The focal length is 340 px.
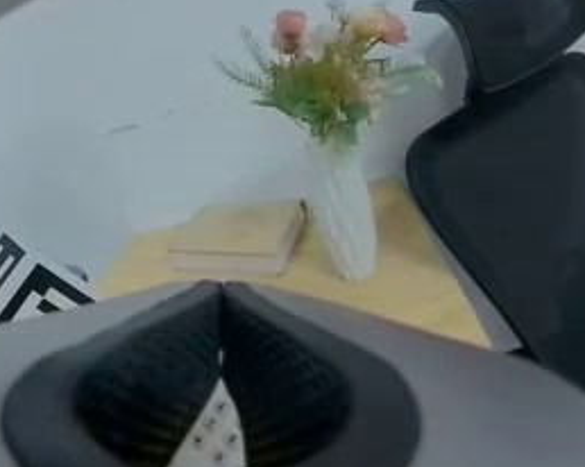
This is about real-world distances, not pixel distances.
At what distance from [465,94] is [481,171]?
0.589 ft

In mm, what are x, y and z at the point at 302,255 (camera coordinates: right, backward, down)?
(17, -593, 36)

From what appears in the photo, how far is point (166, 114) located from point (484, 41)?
58.4 centimetres

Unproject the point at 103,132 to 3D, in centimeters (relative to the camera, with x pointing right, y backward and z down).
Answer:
(-42.5, -67.2, -20.8)

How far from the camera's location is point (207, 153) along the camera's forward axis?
693 millimetres

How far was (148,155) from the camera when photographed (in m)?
0.699

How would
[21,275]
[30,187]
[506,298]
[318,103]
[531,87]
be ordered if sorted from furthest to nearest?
[30,187] > [531,87] > [506,298] > [318,103] > [21,275]

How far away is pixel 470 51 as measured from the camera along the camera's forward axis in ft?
1.145

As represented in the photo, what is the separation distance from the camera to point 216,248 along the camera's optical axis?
23.25 inches

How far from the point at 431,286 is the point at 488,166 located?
0.599ft

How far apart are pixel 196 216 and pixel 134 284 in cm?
18.6

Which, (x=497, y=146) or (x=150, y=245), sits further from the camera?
(x=150, y=245)

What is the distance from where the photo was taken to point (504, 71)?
1.266 feet

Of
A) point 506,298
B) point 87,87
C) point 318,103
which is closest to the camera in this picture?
point 318,103

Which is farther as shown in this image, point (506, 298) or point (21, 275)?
point (506, 298)

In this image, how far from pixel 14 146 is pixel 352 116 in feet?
2.842

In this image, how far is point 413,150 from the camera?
1.483 feet

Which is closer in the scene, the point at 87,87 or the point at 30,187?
the point at 87,87

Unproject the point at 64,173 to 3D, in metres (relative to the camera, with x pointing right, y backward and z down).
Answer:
(-0.563, -0.733, -0.119)

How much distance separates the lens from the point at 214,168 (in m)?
0.712

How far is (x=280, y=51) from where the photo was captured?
1.153ft

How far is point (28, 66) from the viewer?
1.922 feet

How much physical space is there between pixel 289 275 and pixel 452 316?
0.242 metres
